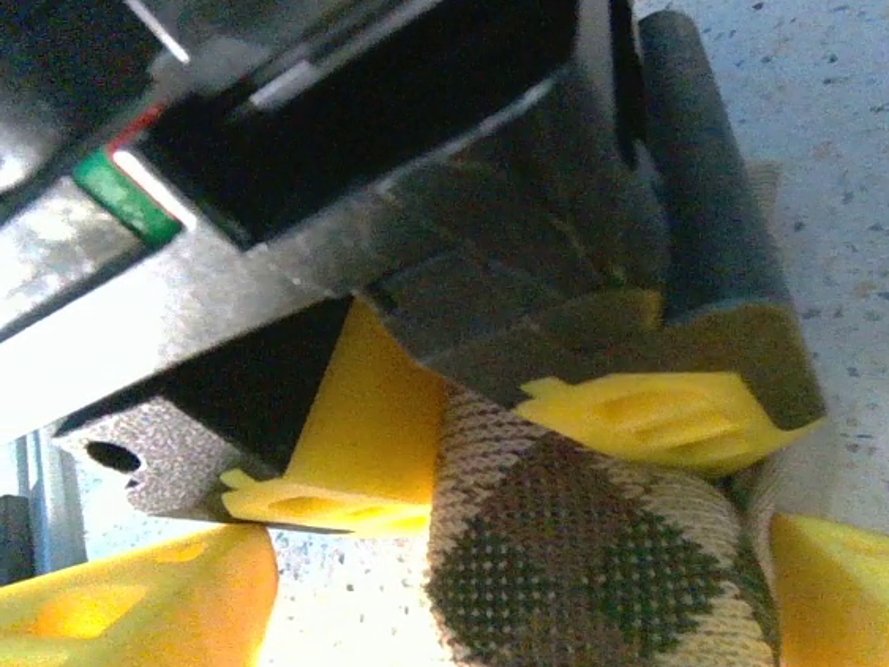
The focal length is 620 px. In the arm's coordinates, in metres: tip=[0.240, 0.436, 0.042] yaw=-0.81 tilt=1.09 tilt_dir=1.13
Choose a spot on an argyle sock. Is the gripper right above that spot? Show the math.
Argyle sock: at (585, 584)
Going straight down, the gripper lands at: (516, 550)
Offset right in the picture ~ 0.020 m
Offset up in the picture ~ -0.007 m
Picture right, in the arm's axes = (cos(yaw), sin(yaw)) = (cos(-0.81), sin(-0.81)) = (0.689, -0.724)
Picture up, in the arm's axes = (-sin(yaw), cos(yaw)) = (0.724, 0.689)
Move = offset right * picture right + offset up * picture up = 0.020 * (0.689, -0.724) + (-0.007) * (0.724, 0.689) = (0.009, -0.019) m
New position = tip + move = (0.240, 0.436) + (0.009, -0.019) = (0.249, 0.417) m
Length of the move = sqrt(0.009**2 + (-0.019)**2) = 0.021 m
Lined up (within 0.02 m)? 0.021 >= 0.02, so no
